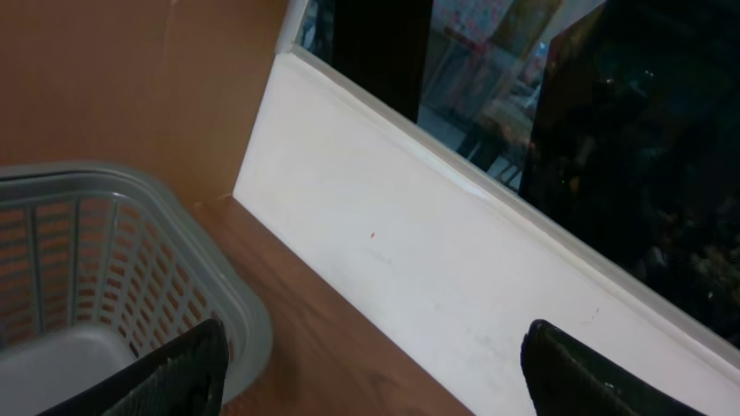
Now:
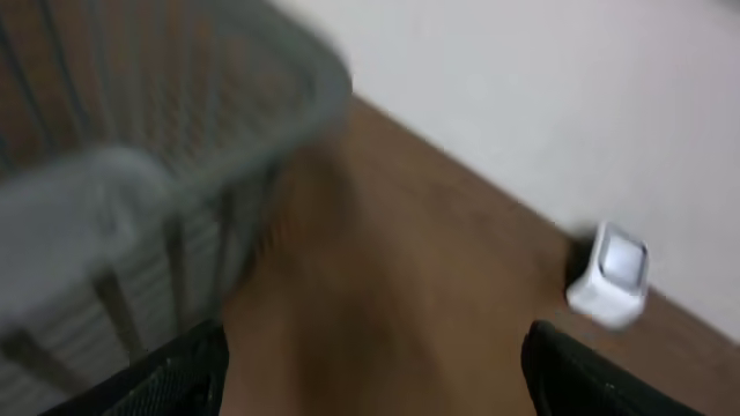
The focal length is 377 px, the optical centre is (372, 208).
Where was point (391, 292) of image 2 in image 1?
out of view
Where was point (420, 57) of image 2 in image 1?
[373, 262]
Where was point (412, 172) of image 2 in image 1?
[354, 363]
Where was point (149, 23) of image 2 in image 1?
[148, 260]
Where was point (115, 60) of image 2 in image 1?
[115, 272]
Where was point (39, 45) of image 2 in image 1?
[63, 263]
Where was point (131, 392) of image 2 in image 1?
on the gripper
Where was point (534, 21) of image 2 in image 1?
[459, 256]
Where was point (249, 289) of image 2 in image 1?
out of view
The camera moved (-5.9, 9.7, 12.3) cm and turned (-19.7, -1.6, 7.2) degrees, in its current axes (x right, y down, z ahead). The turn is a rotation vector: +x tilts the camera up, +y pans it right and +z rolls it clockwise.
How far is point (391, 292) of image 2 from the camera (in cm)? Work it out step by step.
In image 1: out of view, so can't triangulate
Depth by eye ≈ 47.9 cm
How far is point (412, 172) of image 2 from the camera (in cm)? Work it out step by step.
In image 1: (354, 363)
Lens distortion: small
Without the rotation = (354, 363) rotated by (19.7, 1.6, -7.2) degrees = (376, 226)
Shift in y = 226 - 172 = 54 px
Pixels from centre = 226 - 208 = 18 px
Depth = (focal length × move down - pixels from centre × move ahead) / shift = (377 × 9.7 - 18 × 12.3) / 54 = (3656.9 - 221.4) / 54 = 3435.5 / 54 = 63.6 cm
